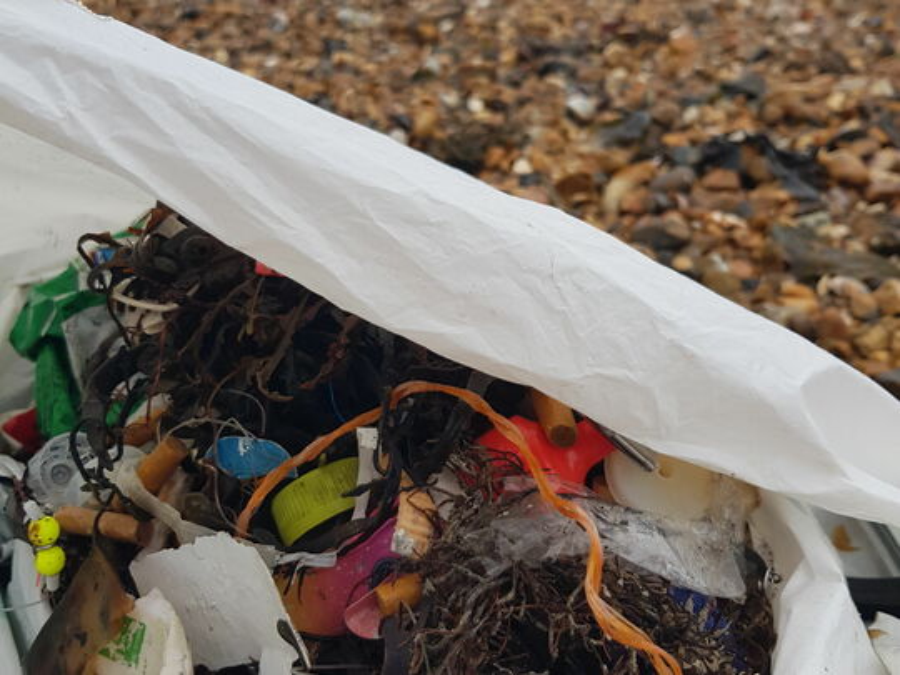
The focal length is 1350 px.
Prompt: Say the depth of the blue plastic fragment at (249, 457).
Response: 39.5 centimetres

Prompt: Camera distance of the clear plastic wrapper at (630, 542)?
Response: 37.8 centimetres

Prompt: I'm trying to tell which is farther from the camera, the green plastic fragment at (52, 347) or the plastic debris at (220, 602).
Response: the green plastic fragment

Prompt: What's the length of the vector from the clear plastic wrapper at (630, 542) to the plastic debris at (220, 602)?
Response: 11.4 centimetres

